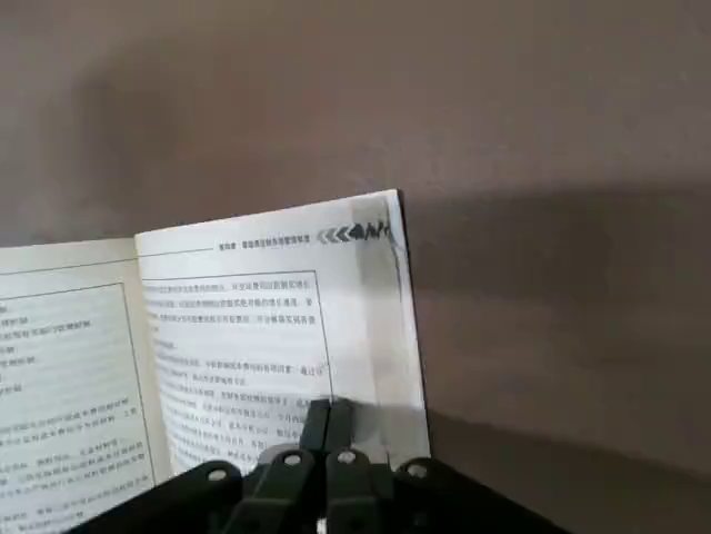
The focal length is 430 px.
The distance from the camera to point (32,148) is 36cm.
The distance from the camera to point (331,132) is 16cm.
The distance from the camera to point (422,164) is 14cm.
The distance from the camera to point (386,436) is 15cm.
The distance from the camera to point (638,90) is 10cm.
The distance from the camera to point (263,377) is 17cm.
